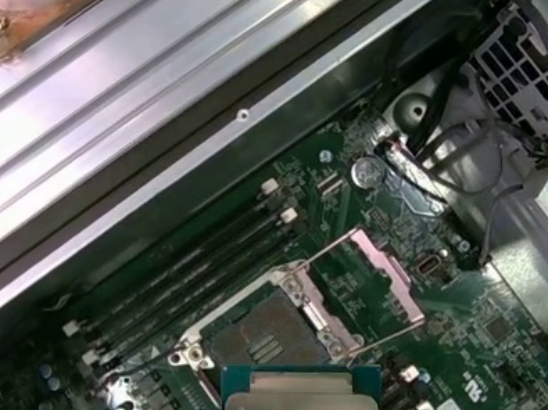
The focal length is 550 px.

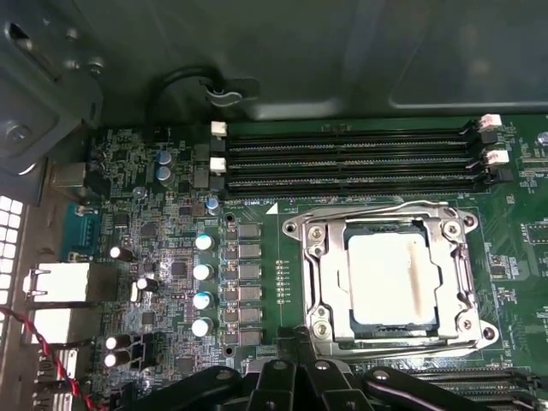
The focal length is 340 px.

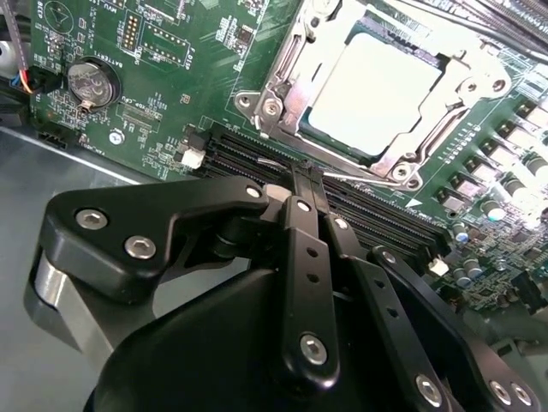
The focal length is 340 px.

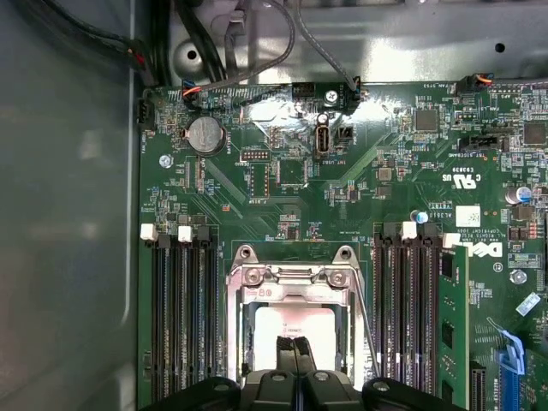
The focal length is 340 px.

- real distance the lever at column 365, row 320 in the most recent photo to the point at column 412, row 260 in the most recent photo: 41 mm.
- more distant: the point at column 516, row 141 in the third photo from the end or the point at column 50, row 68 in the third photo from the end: The point at column 516, row 141 in the third photo from the end.
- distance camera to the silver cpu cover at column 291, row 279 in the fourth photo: 184 mm.
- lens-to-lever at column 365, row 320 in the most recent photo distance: 184 mm.
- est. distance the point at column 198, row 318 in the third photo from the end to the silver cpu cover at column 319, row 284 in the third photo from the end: 62 mm.
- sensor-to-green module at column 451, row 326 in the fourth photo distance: 164 mm.
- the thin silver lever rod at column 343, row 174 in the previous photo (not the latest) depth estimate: 174 mm.
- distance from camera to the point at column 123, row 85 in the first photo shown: 362 mm.
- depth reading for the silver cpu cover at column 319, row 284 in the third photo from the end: 167 mm.
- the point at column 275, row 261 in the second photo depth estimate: 174 mm.
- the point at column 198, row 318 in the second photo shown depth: 167 mm.
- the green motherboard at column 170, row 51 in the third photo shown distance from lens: 146 mm.
